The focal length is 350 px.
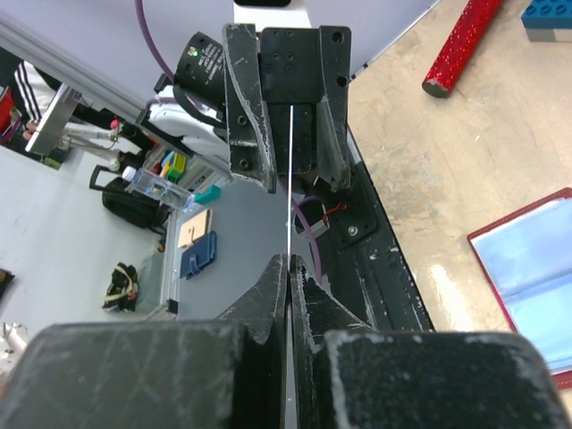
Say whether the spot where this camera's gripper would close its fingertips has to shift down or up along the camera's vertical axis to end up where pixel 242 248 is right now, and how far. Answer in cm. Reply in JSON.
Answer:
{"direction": "down", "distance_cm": 3.8}

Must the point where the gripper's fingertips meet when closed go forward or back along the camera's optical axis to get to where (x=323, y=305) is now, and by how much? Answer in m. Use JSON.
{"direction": "back", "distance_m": 0.060}

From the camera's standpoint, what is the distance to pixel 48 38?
0.569m

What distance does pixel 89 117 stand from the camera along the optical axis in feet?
4.598

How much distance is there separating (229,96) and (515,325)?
12.13 inches

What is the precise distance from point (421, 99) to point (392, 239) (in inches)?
8.63

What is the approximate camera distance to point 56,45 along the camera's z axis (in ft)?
1.897

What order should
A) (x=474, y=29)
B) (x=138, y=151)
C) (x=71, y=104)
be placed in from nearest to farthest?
1. (x=474, y=29)
2. (x=71, y=104)
3. (x=138, y=151)

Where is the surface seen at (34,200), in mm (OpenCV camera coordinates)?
(-1807, -135, 2426)

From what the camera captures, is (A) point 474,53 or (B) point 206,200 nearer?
(A) point 474,53

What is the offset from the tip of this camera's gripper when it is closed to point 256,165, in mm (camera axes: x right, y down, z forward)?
(-23, -54, 85)

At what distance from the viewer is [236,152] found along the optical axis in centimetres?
24.1

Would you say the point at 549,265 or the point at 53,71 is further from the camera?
the point at 53,71

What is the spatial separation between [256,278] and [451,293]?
331mm

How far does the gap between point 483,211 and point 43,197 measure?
2896 millimetres

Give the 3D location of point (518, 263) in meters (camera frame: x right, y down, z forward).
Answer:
(0.213, 0.041, 0.329)

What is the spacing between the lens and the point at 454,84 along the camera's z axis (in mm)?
467

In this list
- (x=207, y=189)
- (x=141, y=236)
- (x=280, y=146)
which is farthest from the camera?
(x=141, y=236)

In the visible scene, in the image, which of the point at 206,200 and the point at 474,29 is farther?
the point at 206,200

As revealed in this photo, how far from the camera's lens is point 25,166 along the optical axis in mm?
2489

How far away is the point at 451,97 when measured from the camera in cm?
47.3

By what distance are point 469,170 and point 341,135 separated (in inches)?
11.01

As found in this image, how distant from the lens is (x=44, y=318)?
2.166 m

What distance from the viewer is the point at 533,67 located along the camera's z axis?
0.406m

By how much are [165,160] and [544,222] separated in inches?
48.49

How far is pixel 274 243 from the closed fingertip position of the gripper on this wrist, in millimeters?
464

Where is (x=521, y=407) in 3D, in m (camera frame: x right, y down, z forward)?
(0.019, 0.016, 0.029)
